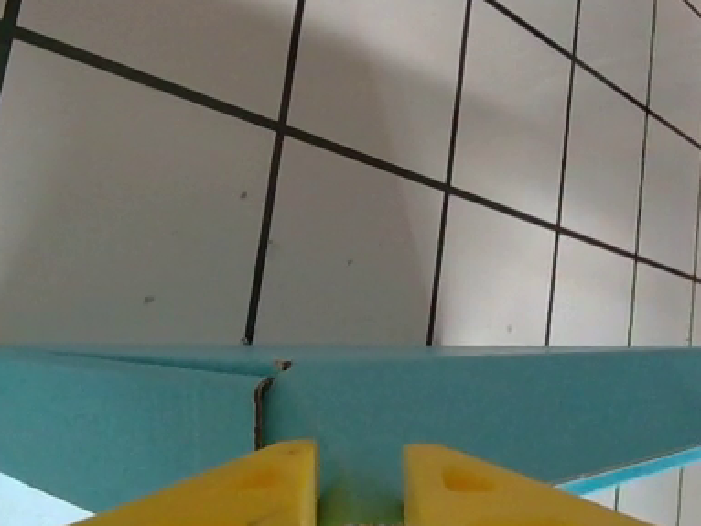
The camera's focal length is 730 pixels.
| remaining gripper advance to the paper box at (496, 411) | 3.1 cm |
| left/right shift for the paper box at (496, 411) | right 2.5 cm |
